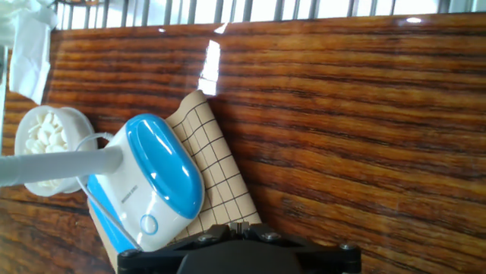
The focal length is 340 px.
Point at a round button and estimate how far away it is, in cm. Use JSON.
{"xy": [149, 224], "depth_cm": 42.0}
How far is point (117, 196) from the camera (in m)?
0.443
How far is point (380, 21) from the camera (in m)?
0.331
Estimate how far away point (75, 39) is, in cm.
54.0
